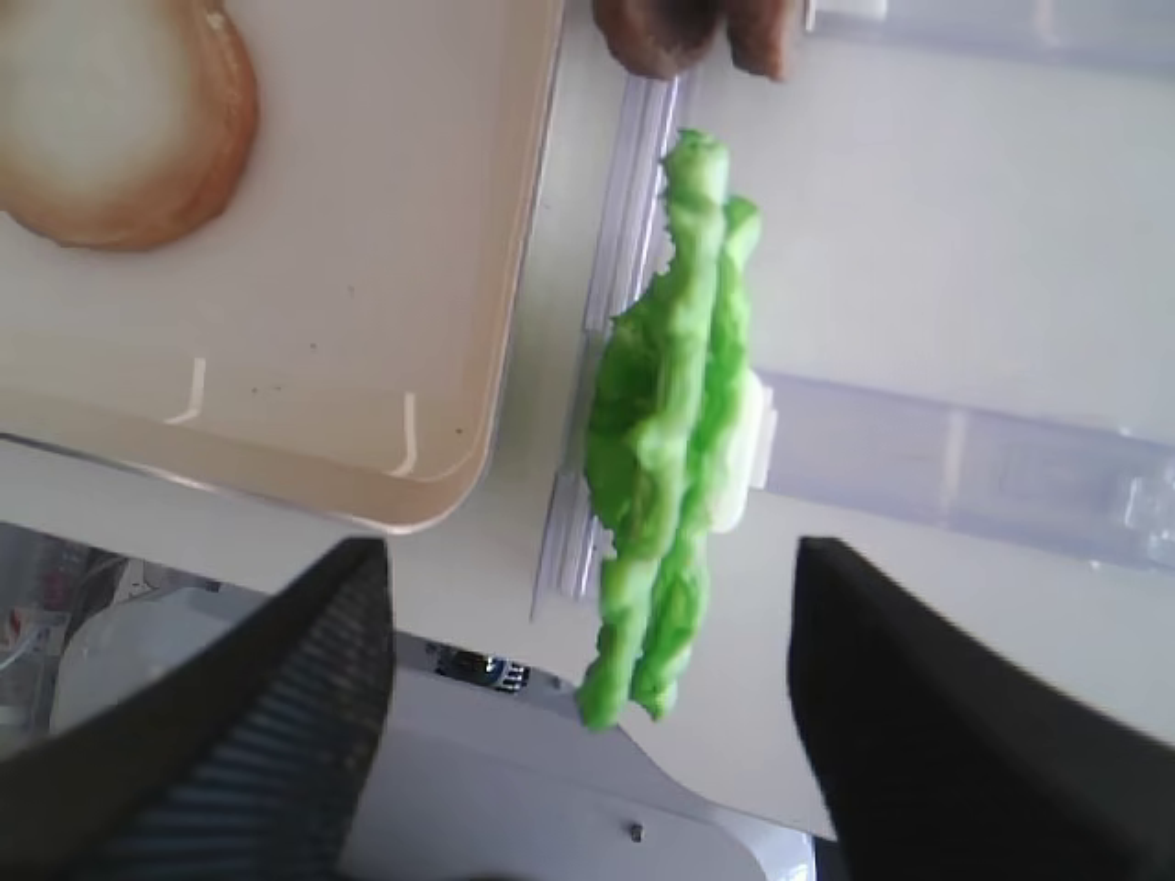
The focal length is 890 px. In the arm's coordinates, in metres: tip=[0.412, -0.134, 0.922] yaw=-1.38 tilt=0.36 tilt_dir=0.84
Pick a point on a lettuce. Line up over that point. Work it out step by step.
Lettuce: pixel (672, 461)
Where the gripper would land: (616, 559)
Error right in the image ≈ 0.009 m
Error up in the image ≈ 0.016 m
Image right, in the arm's axes = (cos(yaw), sin(yaw)) = (cos(-1.38), sin(-1.38)) = (0.190, -0.982)
Image up, in the arm's axes = (-sin(yaw), cos(yaw)) = (0.982, 0.190)
Move = error right · image right + error up · image up = 0.009 · (0.190, -0.982) + 0.016 · (0.982, 0.190) = (0.017, -0.006) m
Goal = tip + move = (0.412, -0.134) + (0.017, -0.006) = (0.429, -0.140) m
Distance to move = √(0.017² + (-0.006)²) = 0.018 m
Already lined up (within 0.02 m)? 0.018 < 0.02, so yes
